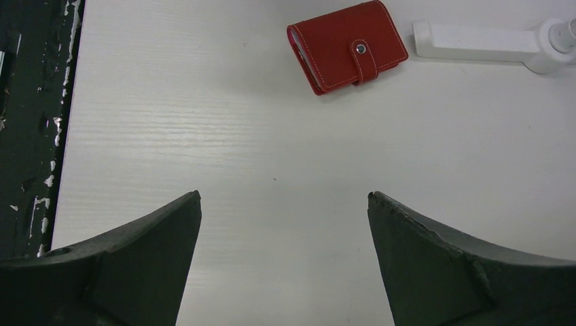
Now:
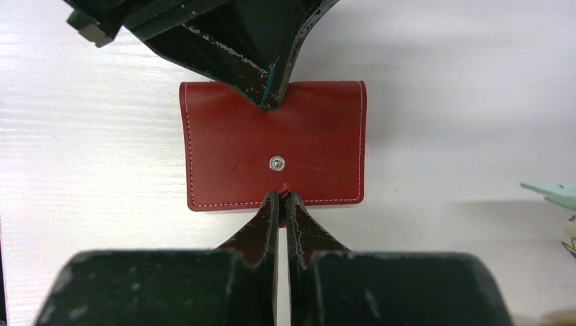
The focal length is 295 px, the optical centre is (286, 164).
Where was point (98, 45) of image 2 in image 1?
moved
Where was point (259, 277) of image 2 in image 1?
on the gripper
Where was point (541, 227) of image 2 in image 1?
hidden
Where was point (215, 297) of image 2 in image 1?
on the gripper
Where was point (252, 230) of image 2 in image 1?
on the gripper
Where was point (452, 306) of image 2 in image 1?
on the gripper
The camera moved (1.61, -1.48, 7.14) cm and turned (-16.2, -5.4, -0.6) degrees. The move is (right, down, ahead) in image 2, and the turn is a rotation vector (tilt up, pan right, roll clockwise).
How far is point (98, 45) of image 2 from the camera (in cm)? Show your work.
In image 1: it moved, so can't triangulate
Estimated depth ≈ 8.9 cm
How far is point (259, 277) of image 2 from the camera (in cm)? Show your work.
In image 1: it moves with the camera, so can't triangulate
Estimated depth ≈ 4.5 cm
